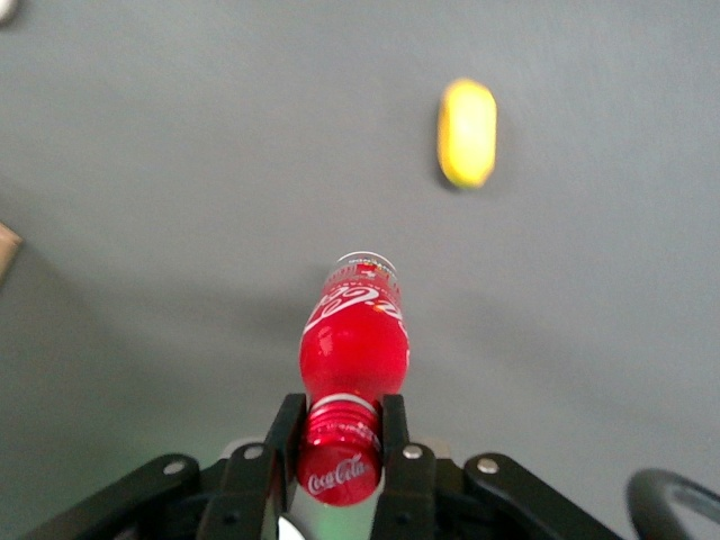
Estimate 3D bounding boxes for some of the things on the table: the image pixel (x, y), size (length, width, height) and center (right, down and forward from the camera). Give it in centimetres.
yellow oblong object: [468, 110]; [9.1, 4.4, 4.8]; [8.8, -11.6, 36.2] cm

